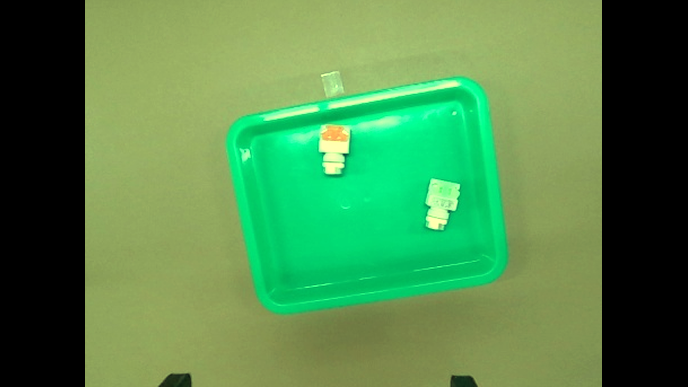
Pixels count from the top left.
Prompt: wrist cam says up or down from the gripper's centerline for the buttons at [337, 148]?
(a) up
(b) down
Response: a

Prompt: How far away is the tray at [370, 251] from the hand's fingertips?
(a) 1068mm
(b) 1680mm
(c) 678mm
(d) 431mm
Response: d

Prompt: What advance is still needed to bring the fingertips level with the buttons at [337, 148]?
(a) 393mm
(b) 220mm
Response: a

